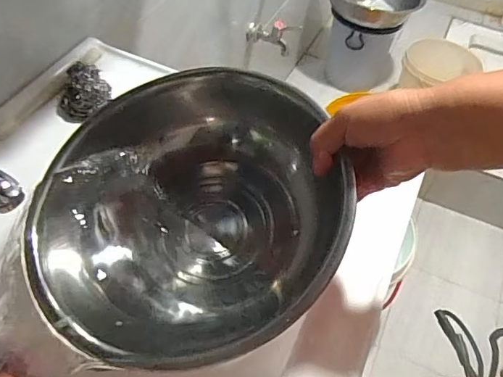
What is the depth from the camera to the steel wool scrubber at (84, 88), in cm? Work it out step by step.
Edges: (79, 60), (79, 123)
Real size across the line of sight ≈ 7.4 cm
Size in pixels = 123 - 60 = 63 px
Focal length ≈ 470 px
Depth = focal length * real size / size in pixels = 470 * 7.4 / 63 = 55.2 cm
